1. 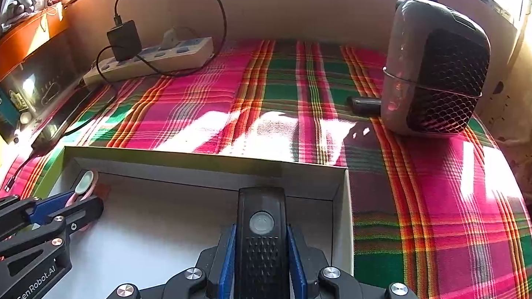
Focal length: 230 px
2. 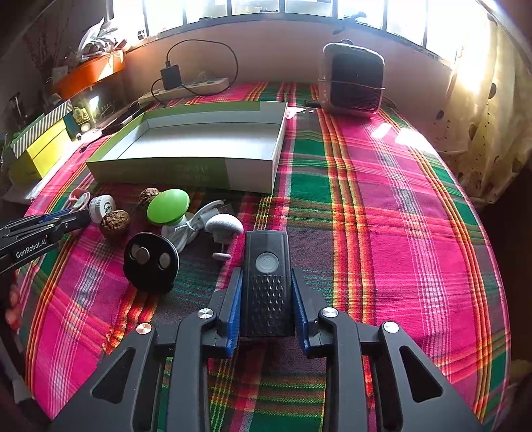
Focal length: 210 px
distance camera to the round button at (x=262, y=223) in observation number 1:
4.6in
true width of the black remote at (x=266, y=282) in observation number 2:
1.0in
